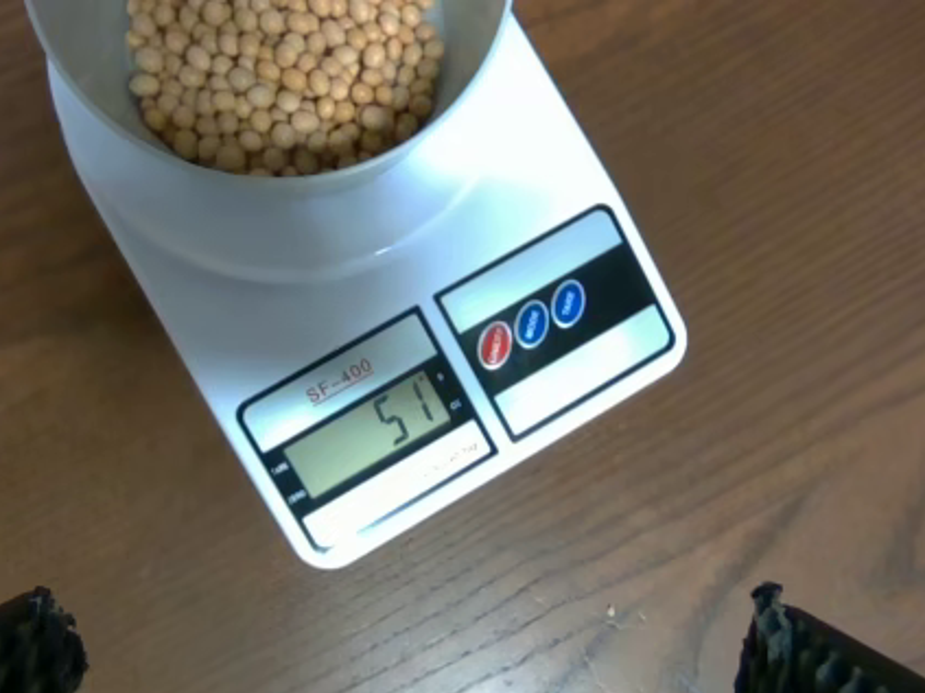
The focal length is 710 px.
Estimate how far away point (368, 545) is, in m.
0.230
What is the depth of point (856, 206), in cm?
27.0
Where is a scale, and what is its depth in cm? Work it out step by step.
Pixel: (405, 339)
Endpoints: (161, 317), (558, 92)
Apparent span = sqrt((558 - 161)^2 + (317 - 92)^2) = 456 px
Actual span ≈ 15.1 cm
Distance = focal length * actual span / apparent span = 710 * 15.1 / 456 = 23.5 cm
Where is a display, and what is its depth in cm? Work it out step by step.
Pixel: (401, 414)
Endpoints: (298, 472), (435, 396)
Apparent span = sqrt((435 - 298)^2 + (472 - 396)^2) = 157 px
Actual span ≈ 5.0 cm
Distance = focal length * actual span / apparent span = 710 * 5.0 / 157 = 22.6 cm
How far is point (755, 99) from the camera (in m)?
0.269
